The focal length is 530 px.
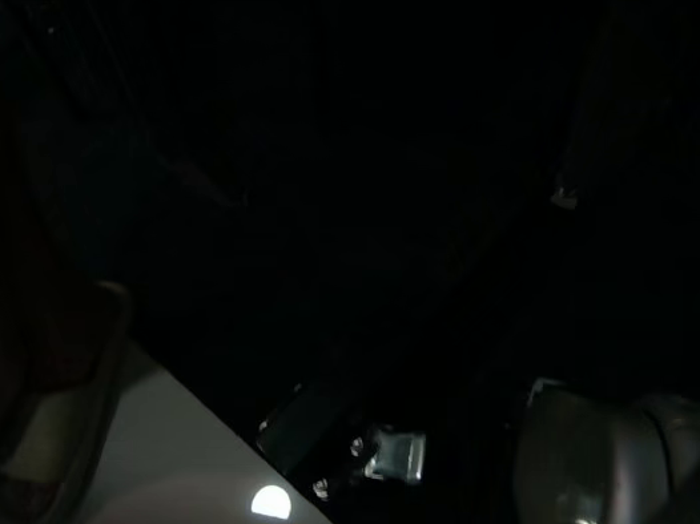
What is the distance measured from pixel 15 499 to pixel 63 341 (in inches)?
6.17

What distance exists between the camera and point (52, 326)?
49.7cm

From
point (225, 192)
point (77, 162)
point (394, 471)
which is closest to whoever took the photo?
point (225, 192)

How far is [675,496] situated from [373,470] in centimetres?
37.1

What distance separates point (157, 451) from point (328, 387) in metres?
0.187

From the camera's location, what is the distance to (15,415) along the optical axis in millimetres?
501

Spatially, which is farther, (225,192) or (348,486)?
(348,486)

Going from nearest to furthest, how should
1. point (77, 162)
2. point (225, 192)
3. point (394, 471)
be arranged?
1. point (225, 192)
2. point (394, 471)
3. point (77, 162)

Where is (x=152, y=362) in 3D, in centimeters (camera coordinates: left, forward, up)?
(21.7, 58.4, -11.0)

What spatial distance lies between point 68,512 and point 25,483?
50 millimetres

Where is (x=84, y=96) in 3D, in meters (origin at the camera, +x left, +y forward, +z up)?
(0.409, 0.814, 0.256)

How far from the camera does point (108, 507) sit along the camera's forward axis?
522 mm

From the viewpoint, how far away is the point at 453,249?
0.568 m

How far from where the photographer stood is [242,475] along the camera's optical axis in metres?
0.515

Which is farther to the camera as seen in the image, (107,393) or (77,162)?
(77,162)

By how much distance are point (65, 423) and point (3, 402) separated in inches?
2.39

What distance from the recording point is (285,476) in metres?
0.503

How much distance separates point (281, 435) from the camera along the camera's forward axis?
50.5cm

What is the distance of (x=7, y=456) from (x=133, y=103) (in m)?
0.560

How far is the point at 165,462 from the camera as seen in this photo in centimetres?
53.2

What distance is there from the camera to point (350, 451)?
0.490 m

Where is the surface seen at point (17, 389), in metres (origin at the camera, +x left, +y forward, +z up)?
(0.303, 0.484, -0.116)
